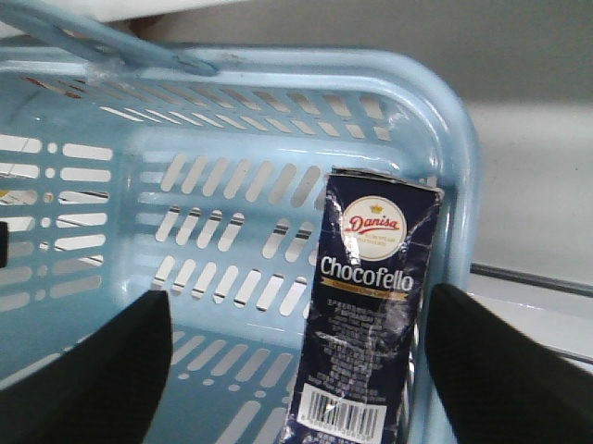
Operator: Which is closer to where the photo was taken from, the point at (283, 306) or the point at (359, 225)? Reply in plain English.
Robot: Out of the point at (283, 306) and the point at (359, 225), closest to the camera is the point at (359, 225).
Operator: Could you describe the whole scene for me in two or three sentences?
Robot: A light blue plastic basket with rows of slots fills much of the view, and a narrow dark package with a red logo and a barcode rests inside it. Blurry dark shapes, likely the gripper's fingers, poke in from the lower left and lower right. Outside the basket there is a plain greyish surface.
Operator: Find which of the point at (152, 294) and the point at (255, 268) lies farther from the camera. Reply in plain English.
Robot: As for the point at (152, 294) and the point at (255, 268), the farther away is the point at (255, 268).
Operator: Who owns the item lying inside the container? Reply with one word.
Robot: Unknown
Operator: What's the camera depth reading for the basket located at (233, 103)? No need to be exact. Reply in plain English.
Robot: From the viewpoint of this photo, the basket located at (233, 103) is 9 inches away.
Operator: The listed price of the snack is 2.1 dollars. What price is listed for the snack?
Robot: 2.1 dollars
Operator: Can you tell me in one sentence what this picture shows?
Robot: A dark Danisa Chocofello package lies in a light blue plastic basket with slotted sides, with dark gripper fingers at the edges of the view.
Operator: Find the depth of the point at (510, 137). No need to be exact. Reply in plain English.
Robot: Looking through the camera, the point at (510, 137) is about 14 inches away.
